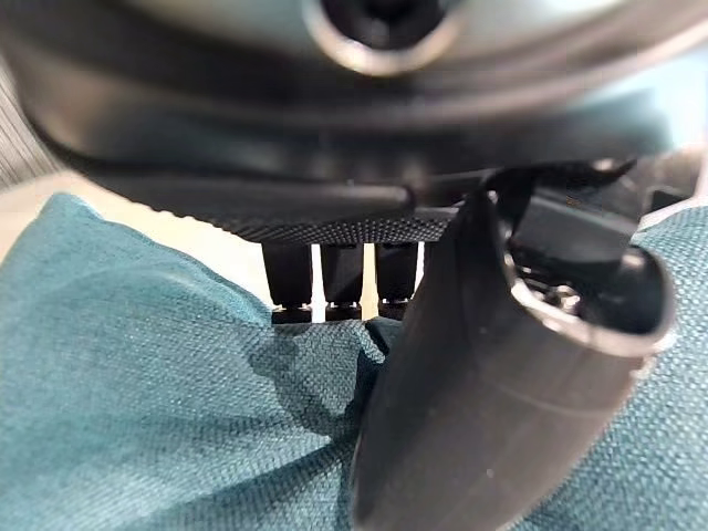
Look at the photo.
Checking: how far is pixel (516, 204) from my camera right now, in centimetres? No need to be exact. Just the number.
6
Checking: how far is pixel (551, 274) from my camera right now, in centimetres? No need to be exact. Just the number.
6
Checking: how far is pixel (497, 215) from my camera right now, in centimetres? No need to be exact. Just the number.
6
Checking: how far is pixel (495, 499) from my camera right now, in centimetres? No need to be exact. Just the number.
8
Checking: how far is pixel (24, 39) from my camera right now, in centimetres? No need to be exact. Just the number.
4
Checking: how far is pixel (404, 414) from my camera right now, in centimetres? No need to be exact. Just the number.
8
